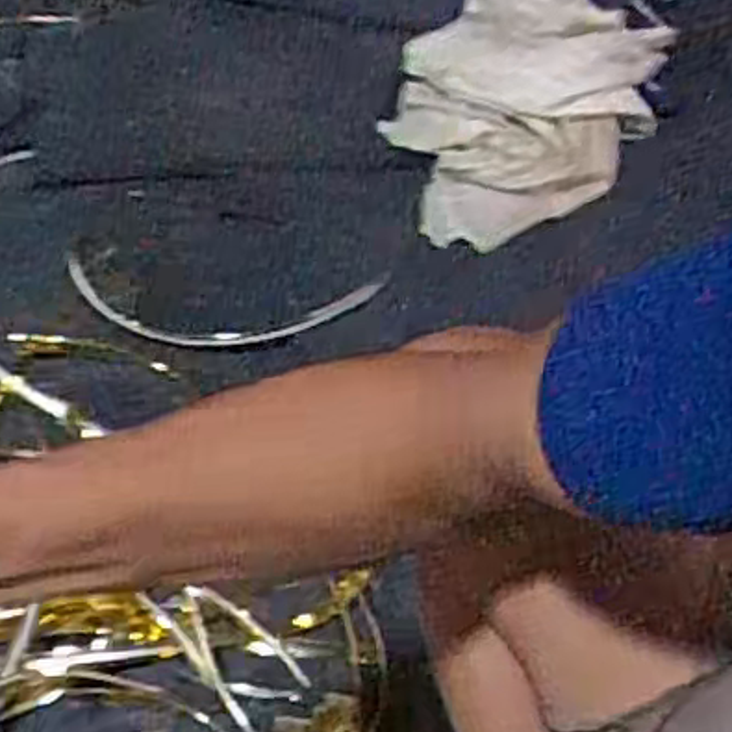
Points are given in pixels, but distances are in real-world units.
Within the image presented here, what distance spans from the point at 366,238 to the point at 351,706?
18.19 inches

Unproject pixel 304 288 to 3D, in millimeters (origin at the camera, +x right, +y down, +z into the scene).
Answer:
(-61, -77, 1083)

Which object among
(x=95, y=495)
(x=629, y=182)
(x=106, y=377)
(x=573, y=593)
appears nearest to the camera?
(x=95, y=495)

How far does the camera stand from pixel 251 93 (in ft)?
4.00

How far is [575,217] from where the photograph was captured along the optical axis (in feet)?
3.58

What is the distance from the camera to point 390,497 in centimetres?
41.7

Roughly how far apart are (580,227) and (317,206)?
26.2 centimetres

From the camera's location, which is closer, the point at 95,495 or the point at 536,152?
the point at 95,495

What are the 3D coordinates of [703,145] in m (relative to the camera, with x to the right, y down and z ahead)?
(0.338, -0.221, 1.119)

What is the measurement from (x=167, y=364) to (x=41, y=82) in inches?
18.31

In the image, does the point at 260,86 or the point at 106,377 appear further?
the point at 260,86

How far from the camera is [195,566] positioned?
395 mm

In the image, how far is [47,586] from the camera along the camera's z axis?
1.206 ft

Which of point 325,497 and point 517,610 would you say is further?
point 517,610

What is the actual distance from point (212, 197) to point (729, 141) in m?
0.53

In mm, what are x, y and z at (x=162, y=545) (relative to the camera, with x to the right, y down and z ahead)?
(-73, 64, 385)

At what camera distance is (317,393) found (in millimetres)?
416

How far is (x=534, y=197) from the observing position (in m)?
1.07

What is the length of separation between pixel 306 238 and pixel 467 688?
1.921ft

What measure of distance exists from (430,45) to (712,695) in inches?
31.31

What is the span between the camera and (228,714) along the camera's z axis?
2.632ft

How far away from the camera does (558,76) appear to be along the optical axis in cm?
108.1

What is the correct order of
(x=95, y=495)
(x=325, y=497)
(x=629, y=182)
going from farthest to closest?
(x=629, y=182)
(x=325, y=497)
(x=95, y=495)
